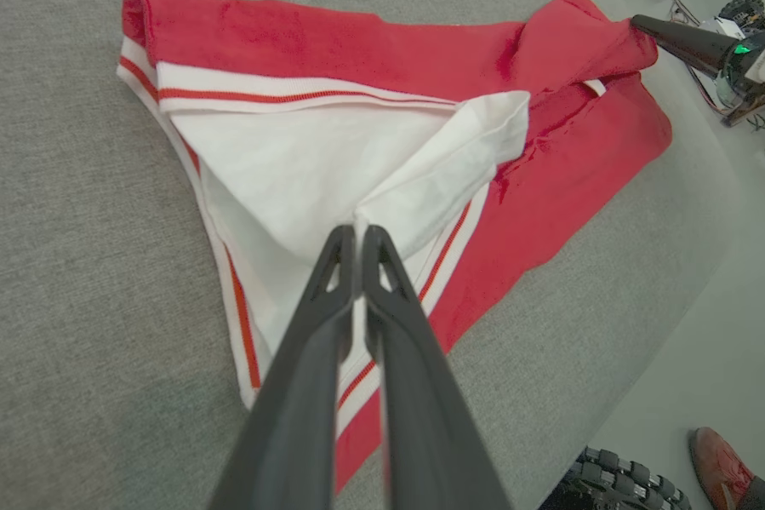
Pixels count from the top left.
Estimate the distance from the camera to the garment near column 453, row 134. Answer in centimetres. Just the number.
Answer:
16.1
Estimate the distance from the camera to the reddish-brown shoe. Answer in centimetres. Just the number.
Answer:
72.9
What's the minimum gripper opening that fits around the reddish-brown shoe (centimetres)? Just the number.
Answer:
8.9
